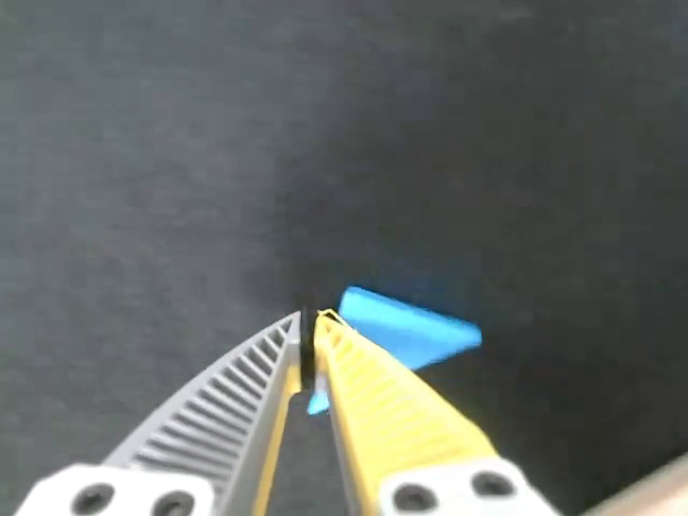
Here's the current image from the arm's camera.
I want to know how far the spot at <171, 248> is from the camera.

Looks like 12.4 cm.

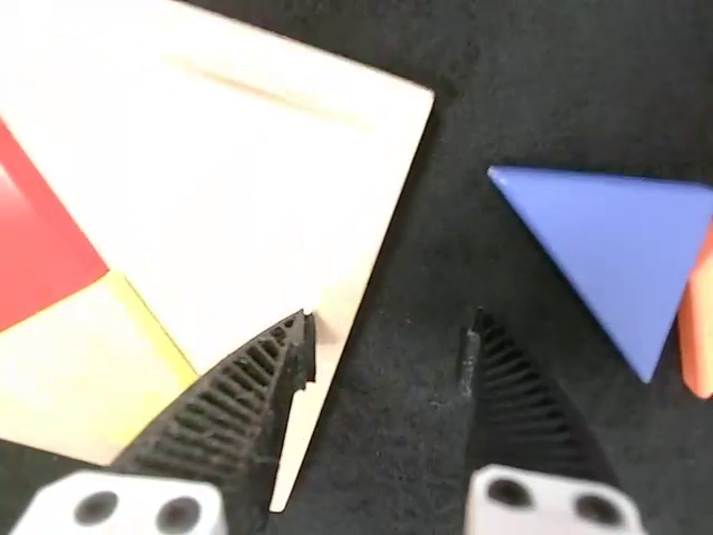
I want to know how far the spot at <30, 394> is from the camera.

Looks like 14.3 cm.

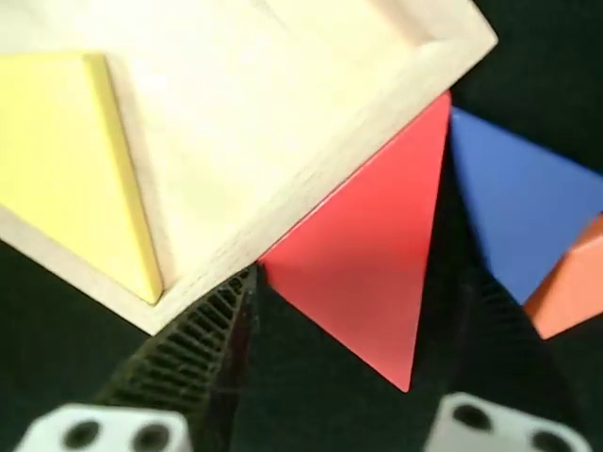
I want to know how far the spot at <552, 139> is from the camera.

Looks like 11.1 cm.

